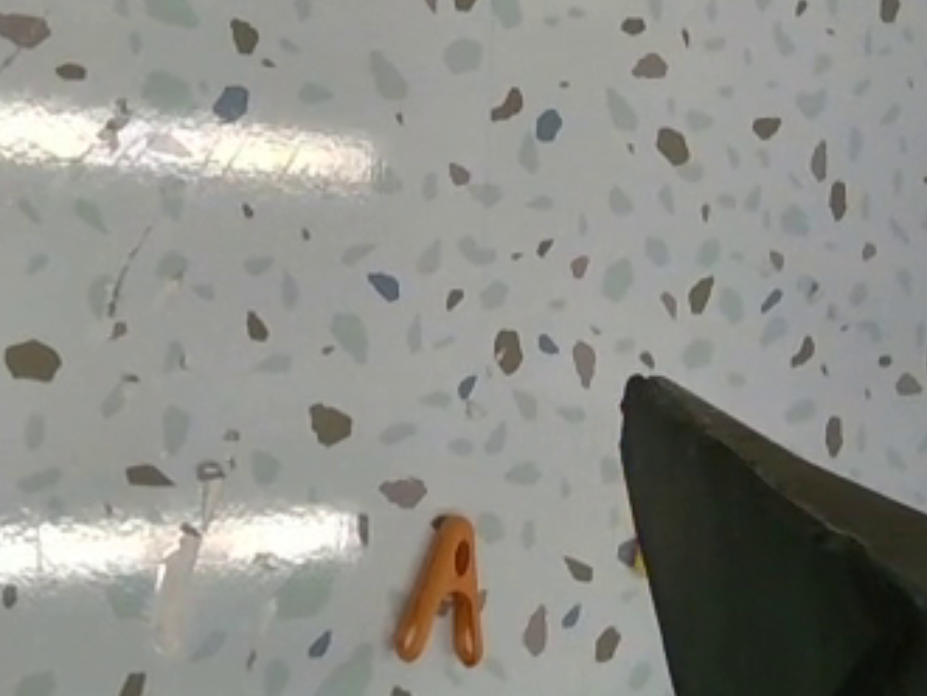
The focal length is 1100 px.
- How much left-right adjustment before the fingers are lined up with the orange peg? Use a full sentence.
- With respect to the gripper tips, the lateral displacement of the orange peg is 4.1cm to the right.
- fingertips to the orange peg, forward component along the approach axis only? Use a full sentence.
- The approach depth from the fingertips to the orange peg is about 9.5cm.
